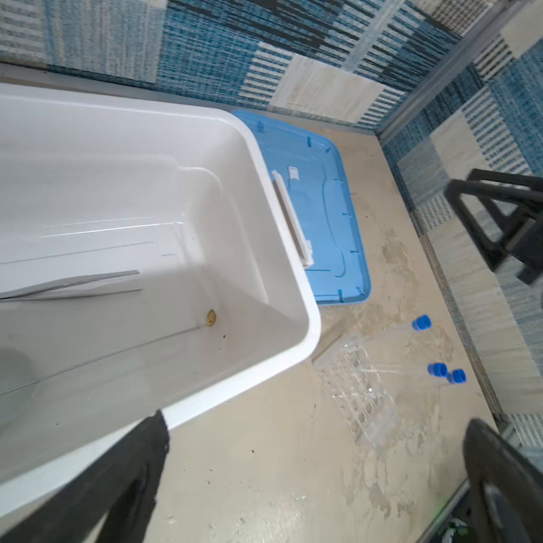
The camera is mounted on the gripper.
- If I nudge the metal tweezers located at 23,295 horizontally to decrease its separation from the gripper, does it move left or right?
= right
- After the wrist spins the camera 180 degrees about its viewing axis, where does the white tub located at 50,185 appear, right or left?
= right
